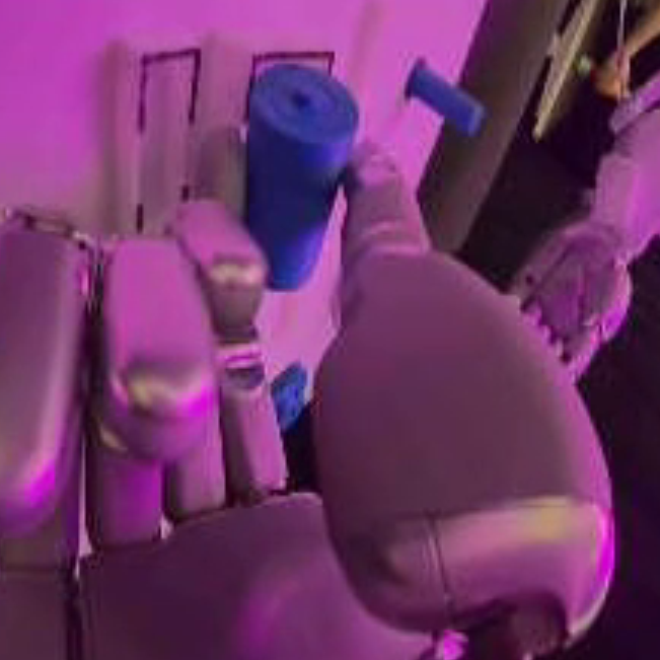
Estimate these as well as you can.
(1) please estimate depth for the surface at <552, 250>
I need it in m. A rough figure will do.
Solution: The depth is 0.37 metres.
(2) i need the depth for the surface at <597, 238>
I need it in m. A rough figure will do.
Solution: About 0.33 metres.
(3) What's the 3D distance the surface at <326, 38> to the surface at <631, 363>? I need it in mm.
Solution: They're about 1755 millimetres apart.
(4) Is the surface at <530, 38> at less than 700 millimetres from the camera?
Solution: Yes.
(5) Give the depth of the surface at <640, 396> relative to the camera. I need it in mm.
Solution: Roughly 1322 millimetres.
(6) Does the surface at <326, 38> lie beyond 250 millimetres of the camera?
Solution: No.
